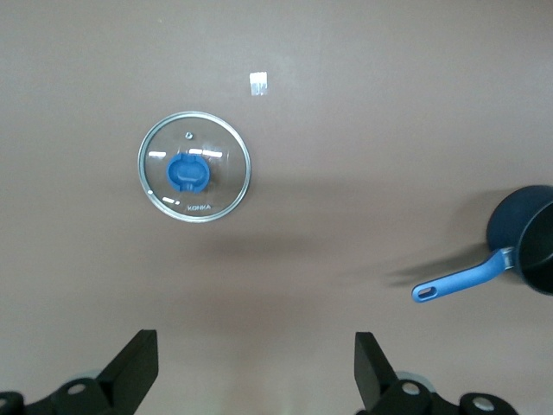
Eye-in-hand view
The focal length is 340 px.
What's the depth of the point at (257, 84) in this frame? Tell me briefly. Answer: Estimated at 50 centimetres.
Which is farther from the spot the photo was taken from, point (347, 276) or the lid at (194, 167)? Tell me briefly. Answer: Looks like point (347, 276).
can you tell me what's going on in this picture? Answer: two dark gripper fingers are over a plain beige-grey surface with a round clear lid and a piece of cookware with a blue handle that's partly cut off at the right edge.
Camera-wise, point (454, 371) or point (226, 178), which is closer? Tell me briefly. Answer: Should be point (226, 178).
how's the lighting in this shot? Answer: fairly even, with soft shadows
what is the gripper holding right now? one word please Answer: nothing
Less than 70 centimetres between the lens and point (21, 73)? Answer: Yes.
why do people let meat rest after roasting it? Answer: resting helps the meat keep more of its juices when you slice it.
